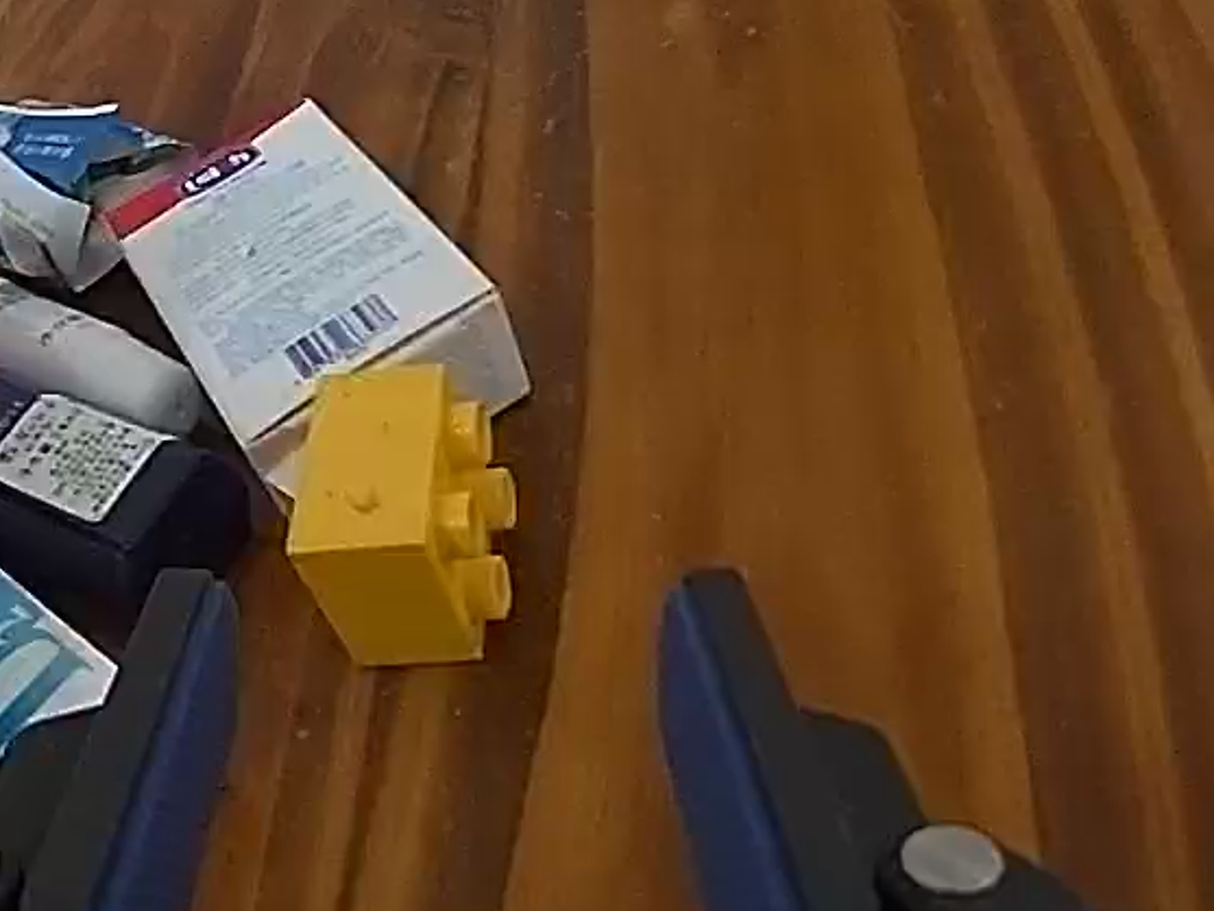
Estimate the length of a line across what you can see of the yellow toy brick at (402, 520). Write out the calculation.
Real size ~ 4.2 cm
Edges: (402, 367), (402, 663)
Apparent size = 663 - 367 = 296 px
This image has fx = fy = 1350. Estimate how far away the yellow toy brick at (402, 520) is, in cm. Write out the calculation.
Depth = focal length * real size / apparent size = 1350 * 4.2 / 296 = 19.2 cm
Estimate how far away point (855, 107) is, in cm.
25.4
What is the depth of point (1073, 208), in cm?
21.9
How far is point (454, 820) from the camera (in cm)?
17.1
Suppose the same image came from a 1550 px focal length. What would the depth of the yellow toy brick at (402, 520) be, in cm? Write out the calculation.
Depth = focal length * real size / apparent size = 1550 * 4.2 / 296 = 22.0 cm
